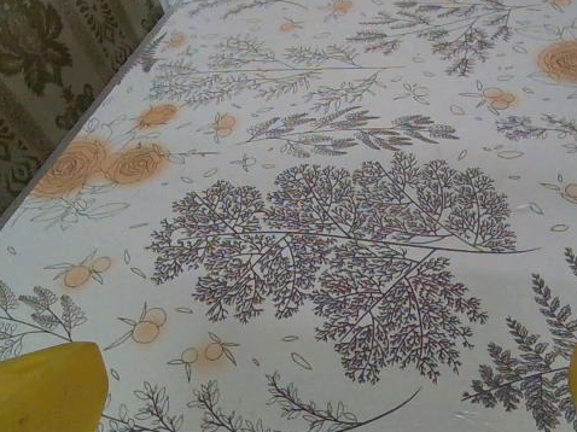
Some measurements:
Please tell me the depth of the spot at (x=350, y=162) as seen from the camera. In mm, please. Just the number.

223

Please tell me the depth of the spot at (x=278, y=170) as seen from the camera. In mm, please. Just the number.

230

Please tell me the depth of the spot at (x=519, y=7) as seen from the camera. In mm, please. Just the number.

276

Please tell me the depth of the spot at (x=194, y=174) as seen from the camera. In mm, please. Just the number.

241

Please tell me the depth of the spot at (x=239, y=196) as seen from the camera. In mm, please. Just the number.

225

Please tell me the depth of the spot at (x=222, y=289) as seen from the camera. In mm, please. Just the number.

195

